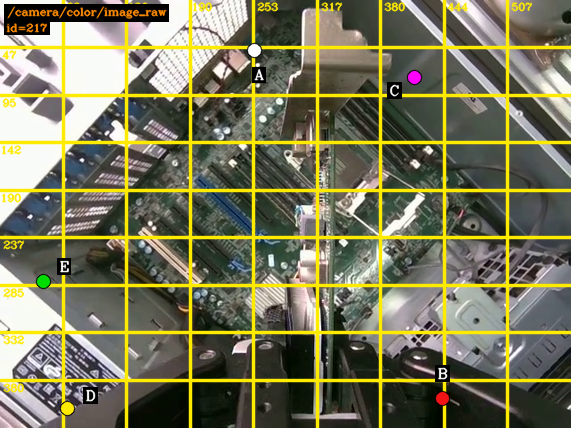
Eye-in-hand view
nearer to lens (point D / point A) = point D
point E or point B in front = point B
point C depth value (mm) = 321
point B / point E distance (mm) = 280
